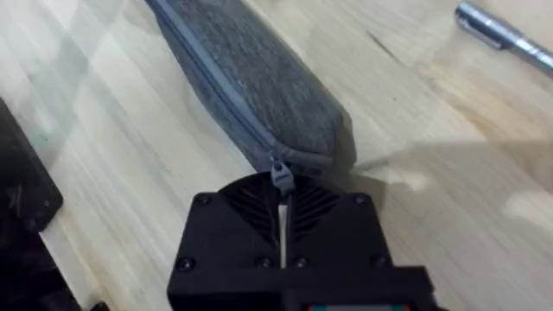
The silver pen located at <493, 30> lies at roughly 21.4 centimetres from the camera.
